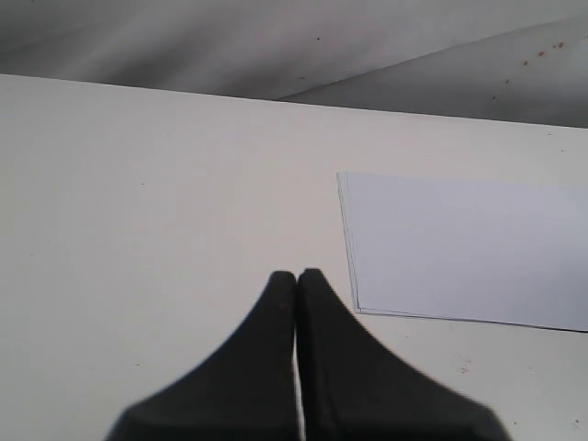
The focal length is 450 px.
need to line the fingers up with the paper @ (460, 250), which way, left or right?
I'm going with right.

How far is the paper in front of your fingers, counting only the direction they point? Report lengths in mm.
Approx. 277 millimeters.

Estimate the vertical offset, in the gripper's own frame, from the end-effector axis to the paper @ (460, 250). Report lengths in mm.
It's 119 millimeters down in the gripper's frame.

